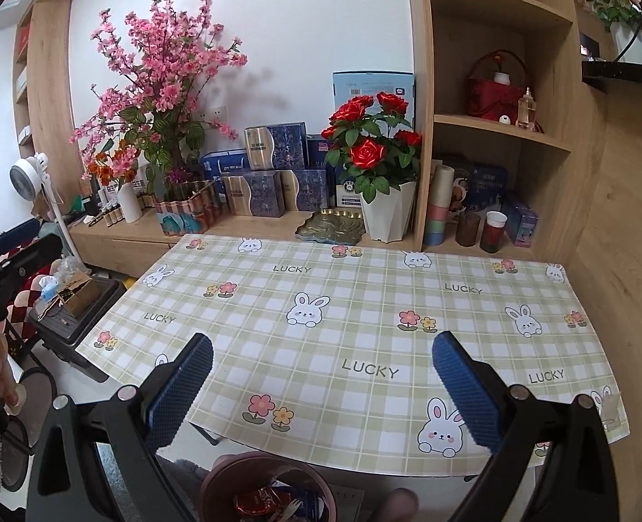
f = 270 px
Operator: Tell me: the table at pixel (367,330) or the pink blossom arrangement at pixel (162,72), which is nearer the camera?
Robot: The table.
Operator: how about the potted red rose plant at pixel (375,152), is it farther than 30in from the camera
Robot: No.
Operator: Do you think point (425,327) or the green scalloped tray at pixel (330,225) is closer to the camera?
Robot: Point (425,327).
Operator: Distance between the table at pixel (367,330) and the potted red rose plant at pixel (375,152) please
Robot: Approximately 15.3in.
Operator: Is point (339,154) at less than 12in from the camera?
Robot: No.
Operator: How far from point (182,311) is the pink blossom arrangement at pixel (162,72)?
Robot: Approximately 31.9in.
